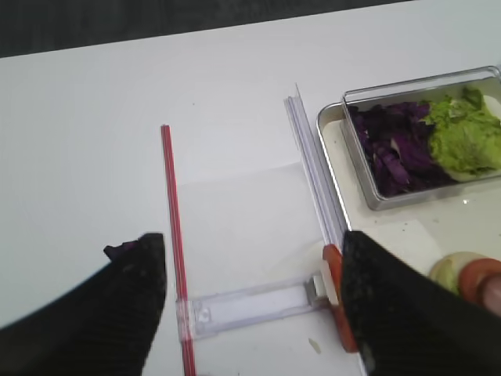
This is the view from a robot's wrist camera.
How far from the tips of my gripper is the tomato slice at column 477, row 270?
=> 13.4 in.
